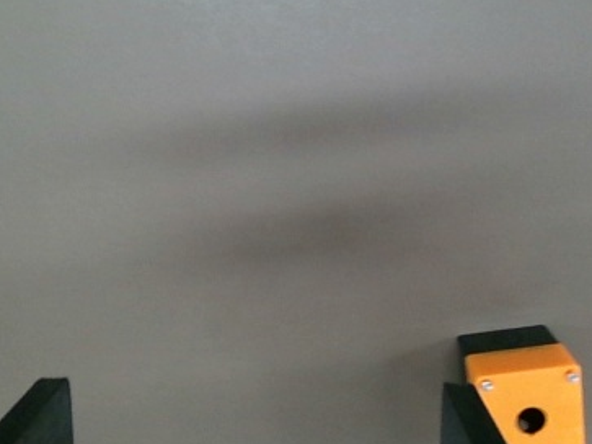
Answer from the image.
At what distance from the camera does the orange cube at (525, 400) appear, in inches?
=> 17.6 in
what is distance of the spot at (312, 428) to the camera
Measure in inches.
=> 20.9 in
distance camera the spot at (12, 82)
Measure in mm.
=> 454 mm
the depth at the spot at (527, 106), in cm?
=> 44.7 cm
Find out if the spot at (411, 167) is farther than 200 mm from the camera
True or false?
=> true
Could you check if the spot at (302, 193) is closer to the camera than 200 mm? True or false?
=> false
